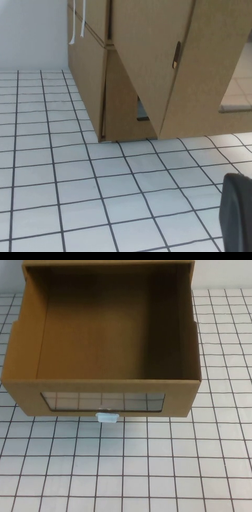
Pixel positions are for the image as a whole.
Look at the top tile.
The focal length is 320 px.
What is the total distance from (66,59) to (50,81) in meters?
0.086

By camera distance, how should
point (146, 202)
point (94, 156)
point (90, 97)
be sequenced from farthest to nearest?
point (90, 97) → point (94, 156) → point (146, 202)

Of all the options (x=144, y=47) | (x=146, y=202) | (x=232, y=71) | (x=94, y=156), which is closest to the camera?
(x=232, y=71)

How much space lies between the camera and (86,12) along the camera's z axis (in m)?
0.475

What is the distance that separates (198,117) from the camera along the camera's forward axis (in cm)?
26.9

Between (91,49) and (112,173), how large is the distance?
182mm

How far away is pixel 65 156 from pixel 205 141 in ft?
0.673

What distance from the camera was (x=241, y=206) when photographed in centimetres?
8.8

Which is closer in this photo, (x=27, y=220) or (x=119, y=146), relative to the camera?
(x=27, y=220)

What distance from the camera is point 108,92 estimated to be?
0.411 m

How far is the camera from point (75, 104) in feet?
1.826

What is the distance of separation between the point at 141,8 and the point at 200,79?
0.315ft

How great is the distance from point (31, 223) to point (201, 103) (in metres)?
0.196

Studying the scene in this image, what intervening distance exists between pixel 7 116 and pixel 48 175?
16.9 centimetres

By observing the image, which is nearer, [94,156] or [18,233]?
[18,233]

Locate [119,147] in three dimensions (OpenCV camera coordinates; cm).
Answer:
(-0.8, 3.0, 44.3)

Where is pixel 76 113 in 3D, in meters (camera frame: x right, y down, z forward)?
(-0.083, -0.021, 0.527)

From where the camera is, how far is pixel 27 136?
0.450 metres

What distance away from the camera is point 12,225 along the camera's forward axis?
30.6cm

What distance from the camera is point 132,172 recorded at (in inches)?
15.52

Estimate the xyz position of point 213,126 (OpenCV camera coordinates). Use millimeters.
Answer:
(77, 0, 280)

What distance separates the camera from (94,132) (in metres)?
0.474

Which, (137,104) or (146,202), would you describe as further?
(137,104)
